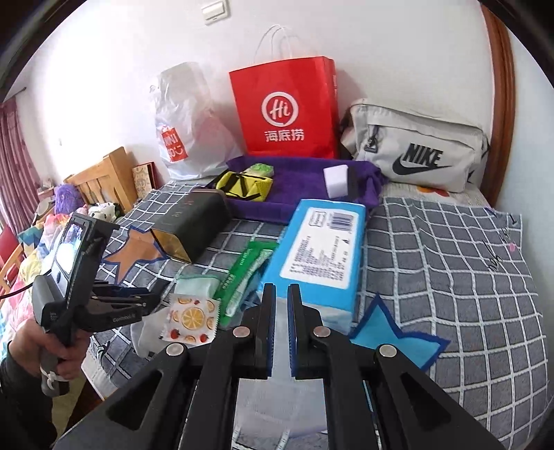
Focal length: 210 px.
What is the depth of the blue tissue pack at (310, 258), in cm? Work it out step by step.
Actual size ≈ 8.8 cm
Edges: (276, 250), (359, 270)
Size in pixels = √((359 - 276)² + (270 - 250)²) = 85 px
Distance from the camera = focal length · actual size / size in pixels = 210 · 8.8 / 85 = 21.7 cm
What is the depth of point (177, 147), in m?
0.467
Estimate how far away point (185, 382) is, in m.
0.056
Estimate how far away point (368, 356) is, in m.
0.067
